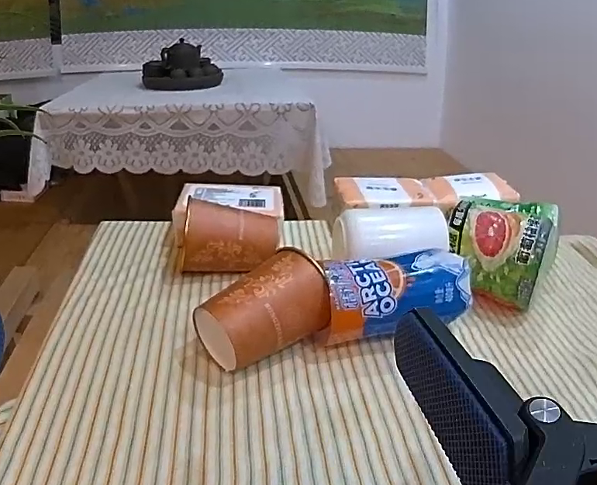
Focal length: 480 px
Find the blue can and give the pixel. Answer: (398, 292)
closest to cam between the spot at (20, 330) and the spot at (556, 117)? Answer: spot at (20, 330)
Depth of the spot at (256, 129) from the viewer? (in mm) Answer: 1143
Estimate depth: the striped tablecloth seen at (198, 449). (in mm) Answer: 273
